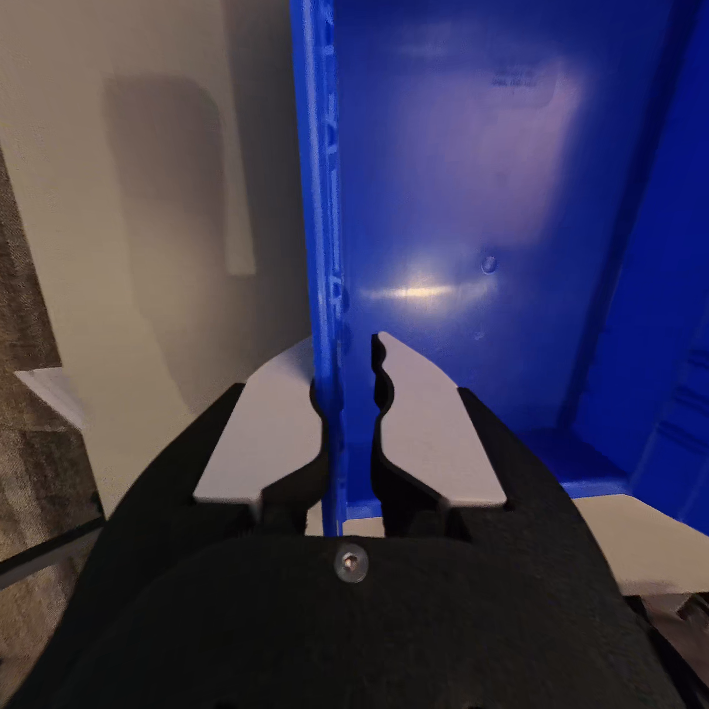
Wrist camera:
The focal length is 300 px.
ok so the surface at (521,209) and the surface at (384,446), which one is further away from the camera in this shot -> surface at (521,209)
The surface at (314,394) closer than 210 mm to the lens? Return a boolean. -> True
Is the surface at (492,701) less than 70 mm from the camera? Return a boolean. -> True
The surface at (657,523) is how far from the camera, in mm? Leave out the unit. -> 299
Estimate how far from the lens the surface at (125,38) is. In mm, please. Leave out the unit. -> 133
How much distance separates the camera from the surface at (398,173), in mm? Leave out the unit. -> 163
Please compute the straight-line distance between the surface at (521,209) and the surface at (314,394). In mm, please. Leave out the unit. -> 169
